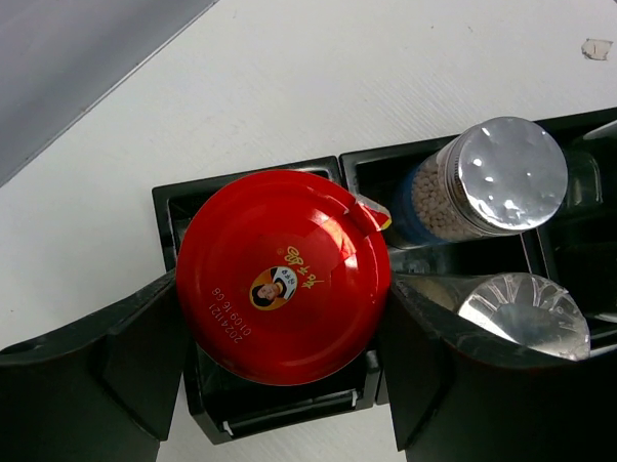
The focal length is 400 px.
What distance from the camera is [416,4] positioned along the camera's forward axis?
36.5cm

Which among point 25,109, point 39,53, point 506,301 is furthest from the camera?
point 25,109

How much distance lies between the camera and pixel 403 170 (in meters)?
0.28

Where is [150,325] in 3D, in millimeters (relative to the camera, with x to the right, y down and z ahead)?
(-40, 24, 100)

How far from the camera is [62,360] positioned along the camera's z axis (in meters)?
0.06

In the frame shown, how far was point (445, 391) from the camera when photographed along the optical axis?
72mm

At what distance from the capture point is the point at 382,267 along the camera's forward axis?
12.1 centimetres

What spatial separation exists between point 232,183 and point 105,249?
0.24m

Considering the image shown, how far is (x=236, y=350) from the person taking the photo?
11.7 cm

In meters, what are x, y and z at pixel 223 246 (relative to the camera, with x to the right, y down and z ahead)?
(-0.025, 0.004, 0.116)

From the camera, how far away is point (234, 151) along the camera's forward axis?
0.33m

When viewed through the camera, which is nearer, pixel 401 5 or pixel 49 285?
pixel 49 285

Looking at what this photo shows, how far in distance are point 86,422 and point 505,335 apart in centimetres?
16.6

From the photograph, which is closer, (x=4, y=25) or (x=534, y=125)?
(x=534, y=125)

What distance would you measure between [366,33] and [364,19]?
13 mm

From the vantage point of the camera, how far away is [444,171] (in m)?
0.21

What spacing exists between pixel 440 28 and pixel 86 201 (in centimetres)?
34.2

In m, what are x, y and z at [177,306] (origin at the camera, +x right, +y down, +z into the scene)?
(-0.040, 0.023, 0.121)

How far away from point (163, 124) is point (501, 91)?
0.30 meters

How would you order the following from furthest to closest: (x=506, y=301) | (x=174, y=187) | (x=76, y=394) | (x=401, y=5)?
(x=401, y=5)
(x=174, y=187)
(x=506, y=301)
(x=76, y=394)

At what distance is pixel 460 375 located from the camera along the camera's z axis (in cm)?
6.6

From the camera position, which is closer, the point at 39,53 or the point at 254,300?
the point at 254,300

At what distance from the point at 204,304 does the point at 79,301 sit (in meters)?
0.25
